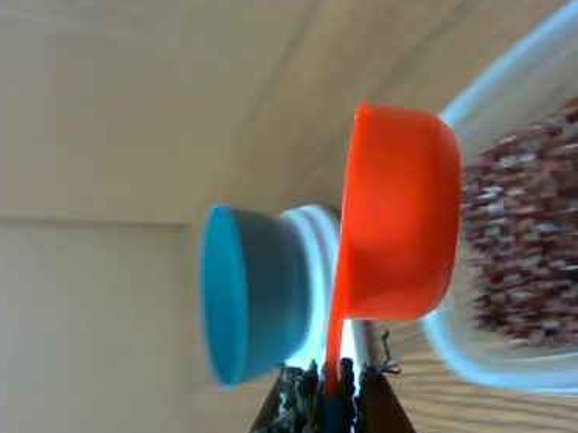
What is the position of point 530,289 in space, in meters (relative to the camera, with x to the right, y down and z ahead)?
(0.103, 0.031, 0.204)

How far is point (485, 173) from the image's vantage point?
0.23 metres

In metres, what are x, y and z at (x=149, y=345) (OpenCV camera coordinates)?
(-0.305, 0.288, 1.174)

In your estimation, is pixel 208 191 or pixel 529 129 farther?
pixel 208 191

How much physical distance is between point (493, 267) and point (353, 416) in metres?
0.17

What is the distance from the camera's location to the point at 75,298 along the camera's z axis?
112.9 cm

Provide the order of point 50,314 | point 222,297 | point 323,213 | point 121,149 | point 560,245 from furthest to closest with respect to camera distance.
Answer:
point 50,314 > point 121,149 > point 222,297 > point 323,213 > point 560,245

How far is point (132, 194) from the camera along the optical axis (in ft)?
3.36

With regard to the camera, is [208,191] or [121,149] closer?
[121,149]

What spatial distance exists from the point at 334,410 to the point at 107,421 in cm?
117.1

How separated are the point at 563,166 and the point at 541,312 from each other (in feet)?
0.20

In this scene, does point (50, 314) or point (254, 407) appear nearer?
point (254, 407)

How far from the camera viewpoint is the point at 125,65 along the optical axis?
0.63 m

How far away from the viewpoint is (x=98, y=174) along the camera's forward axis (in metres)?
0.93

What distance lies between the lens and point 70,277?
113.4 centimetres

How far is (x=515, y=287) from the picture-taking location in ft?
0.69

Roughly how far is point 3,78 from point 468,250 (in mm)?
619

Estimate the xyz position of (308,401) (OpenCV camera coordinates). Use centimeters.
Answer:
(0.3, 2.8, 7.6)

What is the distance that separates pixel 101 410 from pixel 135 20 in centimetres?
85.6

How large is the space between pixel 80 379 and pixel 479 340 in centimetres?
106.8

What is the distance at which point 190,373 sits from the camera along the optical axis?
3.883 ft

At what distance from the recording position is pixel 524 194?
0.21 m

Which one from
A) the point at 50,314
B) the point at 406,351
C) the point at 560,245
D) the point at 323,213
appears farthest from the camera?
the point at 50,314
